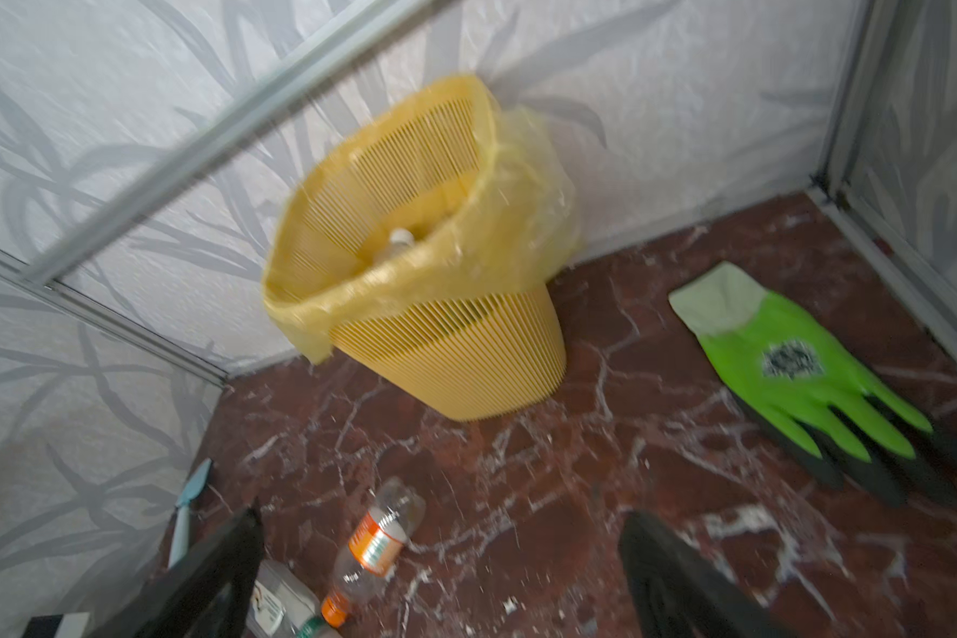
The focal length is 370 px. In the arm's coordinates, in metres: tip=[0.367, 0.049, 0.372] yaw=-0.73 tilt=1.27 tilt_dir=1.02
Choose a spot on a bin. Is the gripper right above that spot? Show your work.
Bin: pixel (453, 371)
Spot straight below the gripper: (632, 631)
Gap right in the picture ≈ -0.086 m
Gap up in the picture ≈ 0.193 m
Picture right, in the arm's axes = (cos(yaw), sin(yaw)) = (cos(-0.73), sin(-0.73)) = (0.745, -0.667)
Picture up, in the arm's axes = (-sin(yaw), cos(yaw)) = (0.667, 0.745)
Move = gap right × picture right + gap up × picture up = -0.086 × (0.745, -0.667) + 0.193 × (0.667, 0.745) = (0.065, 0.201) m
Goal = tip + move = (0.367, 0.049) + (0.065, 0.201) = (0.432, 0.250) m
Distance to move = √(0.065² + 0.201²) = 0.211 m
Lined up (within 0.02 m)? 0.211 ≥ 0.02, so no
